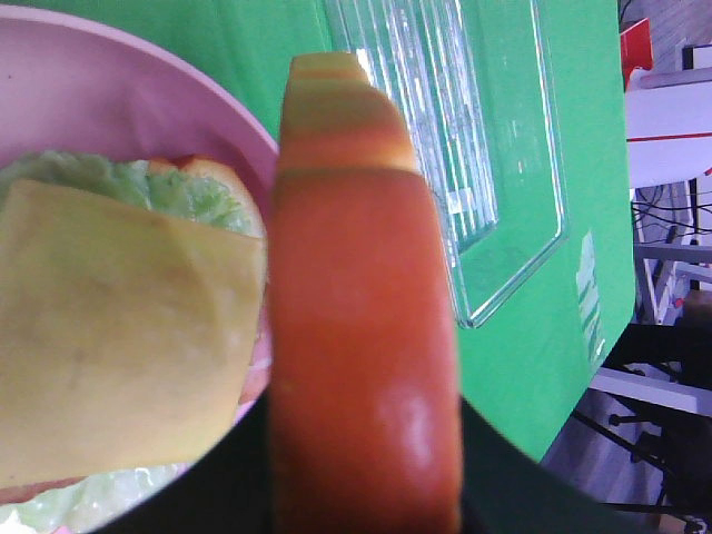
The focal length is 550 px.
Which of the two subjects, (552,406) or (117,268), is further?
(552,406)

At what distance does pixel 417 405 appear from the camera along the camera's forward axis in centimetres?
5.9

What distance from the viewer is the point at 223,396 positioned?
199 mm

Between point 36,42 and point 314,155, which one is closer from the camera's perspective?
point 314,155

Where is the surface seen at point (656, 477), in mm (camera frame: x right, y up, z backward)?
(1811, -1406, -3311)

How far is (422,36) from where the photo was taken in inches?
12.53

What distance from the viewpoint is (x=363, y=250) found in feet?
0.197

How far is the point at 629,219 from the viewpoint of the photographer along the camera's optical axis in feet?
1.967

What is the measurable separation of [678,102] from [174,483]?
5.737 ft

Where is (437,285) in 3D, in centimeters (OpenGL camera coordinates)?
(0.9, -0.5, -6.2)

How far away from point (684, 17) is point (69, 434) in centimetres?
389.5

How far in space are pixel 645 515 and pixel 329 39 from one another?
10.180 ft

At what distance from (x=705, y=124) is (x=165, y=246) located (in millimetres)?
1681

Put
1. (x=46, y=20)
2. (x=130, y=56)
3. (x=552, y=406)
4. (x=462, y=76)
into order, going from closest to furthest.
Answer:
(x=46, y=20)
(x=130, y=56)
(x=462, y=76)
(x=552, y=406)

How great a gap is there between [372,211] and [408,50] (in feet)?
0.891

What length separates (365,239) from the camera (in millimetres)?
61

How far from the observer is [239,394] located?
0.204 meters

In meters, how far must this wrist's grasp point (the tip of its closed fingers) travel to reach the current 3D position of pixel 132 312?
0.088

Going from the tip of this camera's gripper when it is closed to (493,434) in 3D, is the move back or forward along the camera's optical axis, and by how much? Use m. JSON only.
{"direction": "back", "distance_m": 0.037}

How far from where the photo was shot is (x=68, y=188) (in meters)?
0.162

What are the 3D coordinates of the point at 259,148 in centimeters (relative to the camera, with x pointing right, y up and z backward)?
(-3.5, 3.5, -20.7)

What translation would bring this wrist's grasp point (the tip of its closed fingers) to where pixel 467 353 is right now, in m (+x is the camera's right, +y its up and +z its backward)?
(0.079, -0.045, -0.262)

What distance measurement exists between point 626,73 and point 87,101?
70.22 inches

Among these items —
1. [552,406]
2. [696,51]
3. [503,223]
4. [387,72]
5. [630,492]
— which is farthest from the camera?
[696,51]

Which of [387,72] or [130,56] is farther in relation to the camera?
[387,72]

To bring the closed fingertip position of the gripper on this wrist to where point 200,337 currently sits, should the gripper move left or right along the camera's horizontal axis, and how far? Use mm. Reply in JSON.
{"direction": "left", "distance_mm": 52}

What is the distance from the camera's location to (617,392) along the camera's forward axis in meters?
1.716
